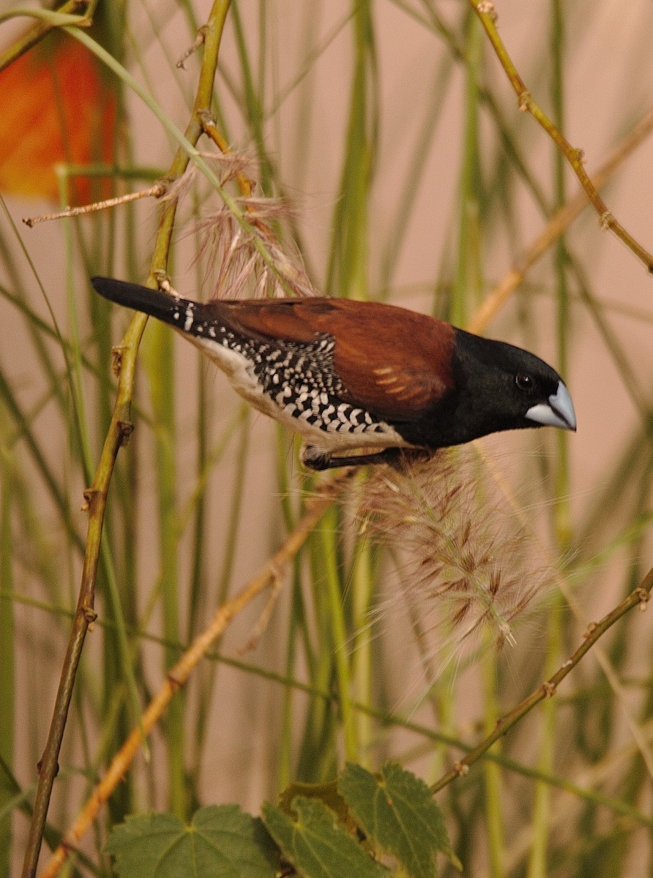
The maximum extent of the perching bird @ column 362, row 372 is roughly 95 millimetres.
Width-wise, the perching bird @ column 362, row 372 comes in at 32 millimetres.
